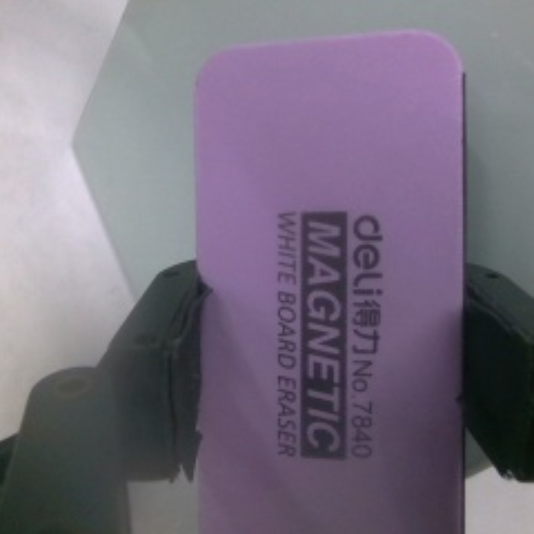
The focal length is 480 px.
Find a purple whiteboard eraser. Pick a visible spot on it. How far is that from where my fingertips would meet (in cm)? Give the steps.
Where the fingertips would meet: at (319, 303), depth: about 11.2 cm
Purple whiteboard eraser: at (330, 114), depth: about 8.7 cm
Forward = object depth - fingertip depth = 8.7 - 11.2 = -2.5 cm
Right of the fingertips: about 0.0 cm
Down from the fingertips: about -3.6 cm
Total distance = sqrt(forward^2 + right^2 + down^2) = sqrt((-2.5)^2 + 0.0^2 + (-3.6)^2) = 4.4 cm
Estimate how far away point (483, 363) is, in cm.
8.1
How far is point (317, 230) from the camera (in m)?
0.087
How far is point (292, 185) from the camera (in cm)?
8.9
